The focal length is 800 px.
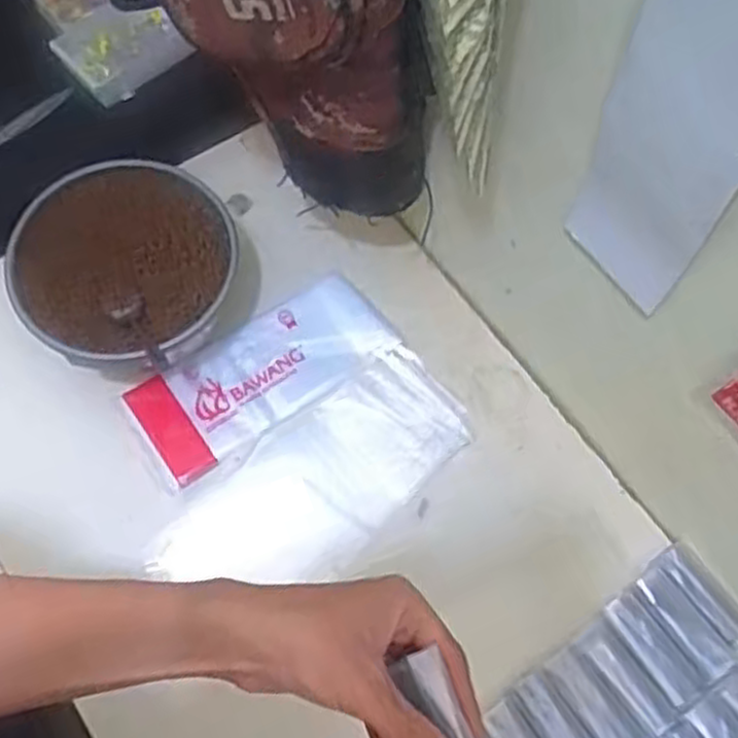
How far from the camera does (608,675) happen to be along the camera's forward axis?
26.09 inches

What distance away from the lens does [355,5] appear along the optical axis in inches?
20.15

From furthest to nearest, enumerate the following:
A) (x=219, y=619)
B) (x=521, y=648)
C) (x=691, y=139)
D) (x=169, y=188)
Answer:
(x=169, y=188)
(x=521, y=648)
(x=691, y=139)
(x=219, y=619)

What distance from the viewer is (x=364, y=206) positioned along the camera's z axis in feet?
2.357

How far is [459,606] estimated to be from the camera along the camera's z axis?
0.689m

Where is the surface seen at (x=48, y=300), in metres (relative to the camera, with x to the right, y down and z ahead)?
(-0.291, -0.063, 0.725)

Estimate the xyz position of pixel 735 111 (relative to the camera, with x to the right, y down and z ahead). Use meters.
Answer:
(0.184, -0.129, 0.400)

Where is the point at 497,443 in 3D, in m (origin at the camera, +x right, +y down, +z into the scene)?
(0.121, 0.070, 0.752)

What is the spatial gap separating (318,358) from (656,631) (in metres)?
0.384

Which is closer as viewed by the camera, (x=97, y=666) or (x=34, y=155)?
(x=97, y=666)

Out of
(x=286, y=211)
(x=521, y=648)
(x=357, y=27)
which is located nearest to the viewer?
(x=357, y=27)

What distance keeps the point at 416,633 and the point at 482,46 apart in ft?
1.111

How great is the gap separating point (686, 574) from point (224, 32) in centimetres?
57.2

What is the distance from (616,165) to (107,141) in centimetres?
61.3

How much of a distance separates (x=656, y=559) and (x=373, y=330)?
13.07 inches

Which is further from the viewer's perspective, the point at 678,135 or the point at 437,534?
the point at 437,534

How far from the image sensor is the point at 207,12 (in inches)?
21.60

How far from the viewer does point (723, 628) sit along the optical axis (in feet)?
2.209

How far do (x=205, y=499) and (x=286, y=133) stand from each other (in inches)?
13.07

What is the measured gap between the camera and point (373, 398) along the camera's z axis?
2.471ft

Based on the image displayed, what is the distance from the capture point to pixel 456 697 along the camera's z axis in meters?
0.413

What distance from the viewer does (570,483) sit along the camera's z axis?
2.429 feet
